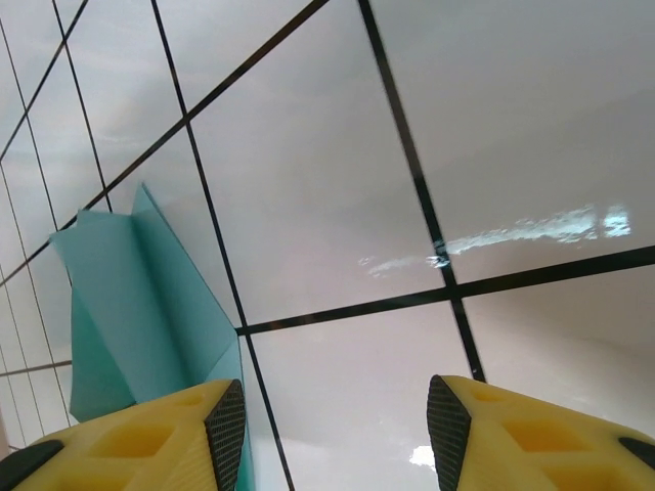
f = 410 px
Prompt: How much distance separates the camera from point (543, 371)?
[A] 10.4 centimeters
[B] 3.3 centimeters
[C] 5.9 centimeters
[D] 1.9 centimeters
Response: [A]

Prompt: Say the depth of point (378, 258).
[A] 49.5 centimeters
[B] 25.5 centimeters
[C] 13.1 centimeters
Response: [C]

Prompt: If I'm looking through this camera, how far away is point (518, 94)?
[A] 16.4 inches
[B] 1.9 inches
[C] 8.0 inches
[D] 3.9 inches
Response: [D]

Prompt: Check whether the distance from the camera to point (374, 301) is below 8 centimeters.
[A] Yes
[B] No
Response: [B]

